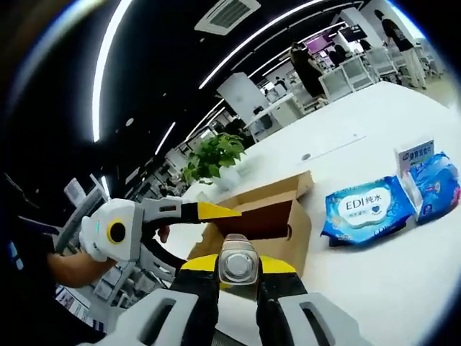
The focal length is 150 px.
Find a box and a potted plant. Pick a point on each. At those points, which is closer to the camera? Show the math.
Box: at (274, 221), depth ≈ 33.5 cm
Potted plant: at (212, 162), depth ≈ 74.0 cm
Comparison: 33.5 < 74.0
Closer to the camera: box
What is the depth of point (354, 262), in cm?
17.3
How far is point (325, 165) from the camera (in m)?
0.414
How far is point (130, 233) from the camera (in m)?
0.136
